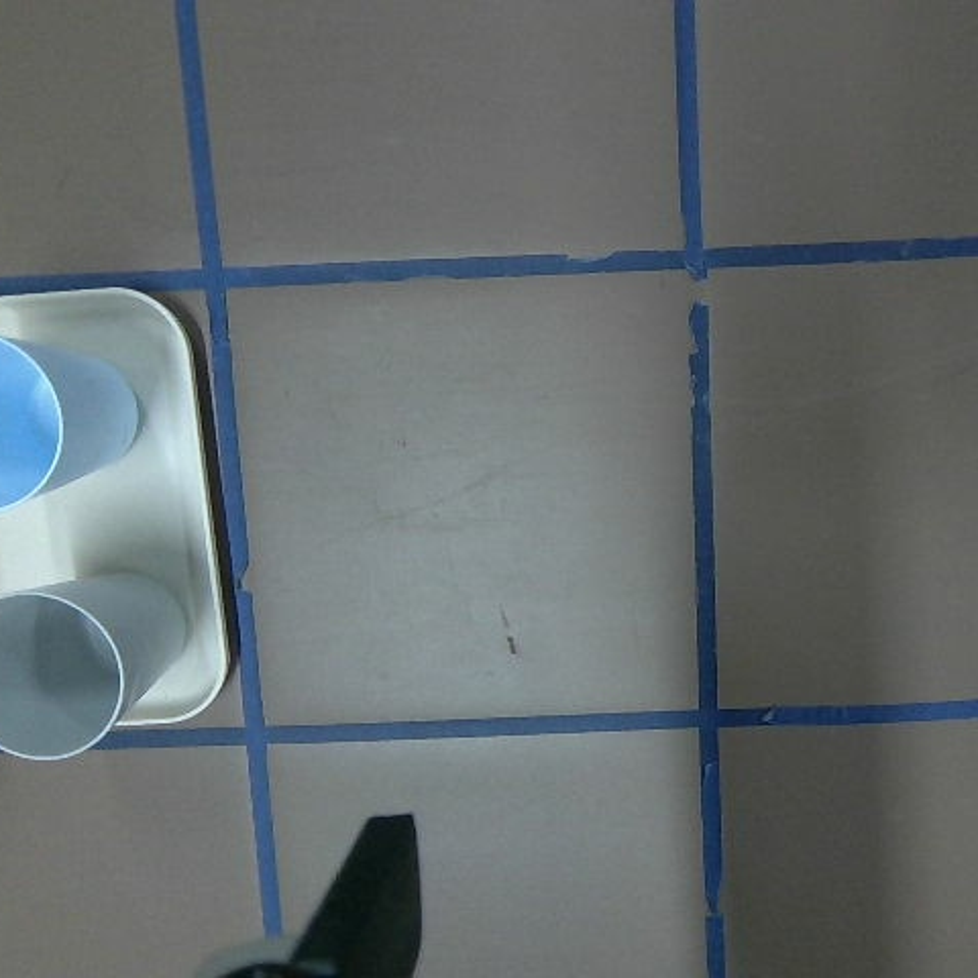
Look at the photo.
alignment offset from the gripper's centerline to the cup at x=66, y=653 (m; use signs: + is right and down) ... -0.294, 0.057
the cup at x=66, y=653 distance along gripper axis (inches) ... 11.9
